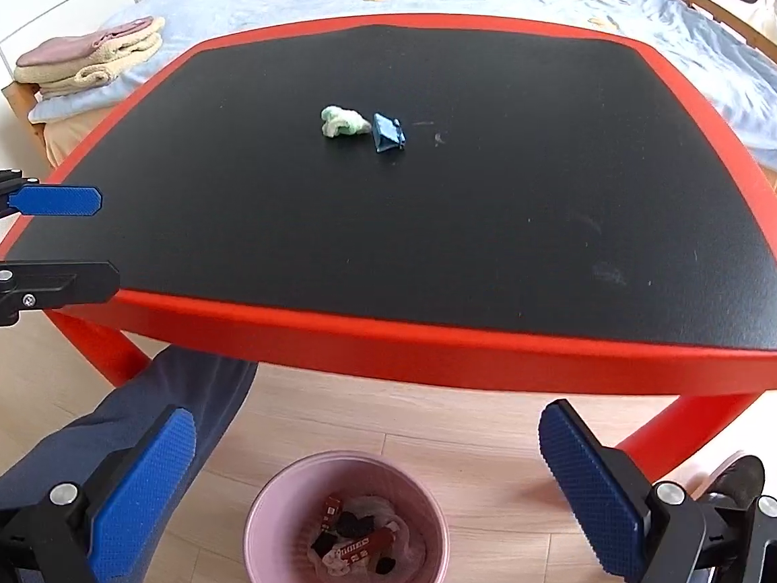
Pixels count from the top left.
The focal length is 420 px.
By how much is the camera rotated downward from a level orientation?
53 degrees
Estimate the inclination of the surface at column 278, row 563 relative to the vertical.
4 degrees
